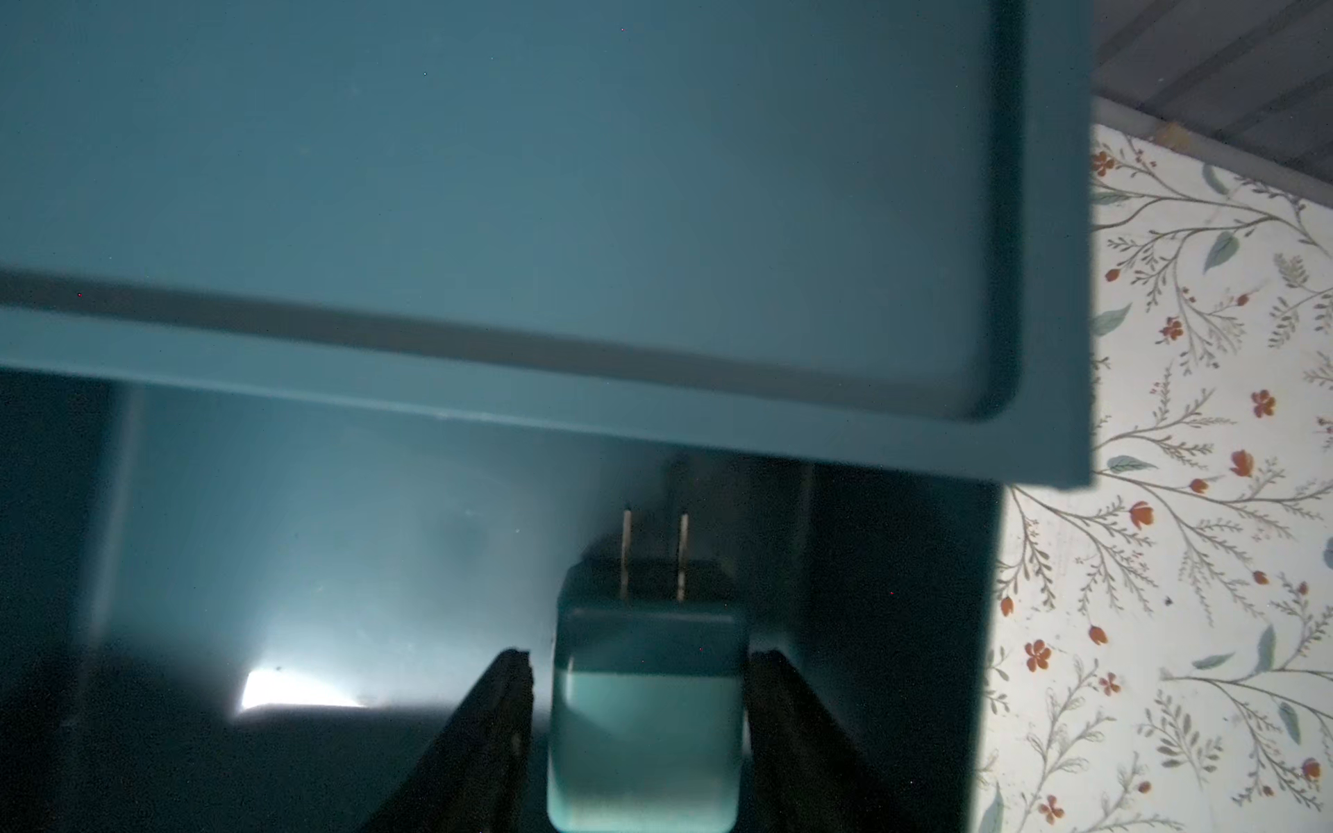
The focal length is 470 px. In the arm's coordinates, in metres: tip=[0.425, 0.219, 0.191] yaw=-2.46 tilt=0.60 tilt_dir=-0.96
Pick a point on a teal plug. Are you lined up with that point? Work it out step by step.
Teal plug: pixel (646, 707)
Spot straight below the gripper: (652, 676)
Offset right in the image ≈ -0.002 m
Offset up in the image ≈ -0.002 m
Image right, in the arm's axes = (cos(yaw), sin(yaw)) = (cos(-2.46), sin(-2.46)) = (-0.777, -0.630)
Image up, in the arm's axes = (-sin(yaw), cos(yaw)) = (0.630, -0.777)
Move = offset right × image right + offset up × image up = -0.002 × (-0.777, -0.630) + (-0.002) × (0.630, -0.777) = (0.000, 0.003) m
Goal = tip + move = (0.425, 0.219) + (0.000, 0.003) = (0.425, 0.222) m
Length of the move = √(0.000² + 0.003²) = 0.003 m
Lined up (within 0.02 m)? 0.003 < 0.02, so yes
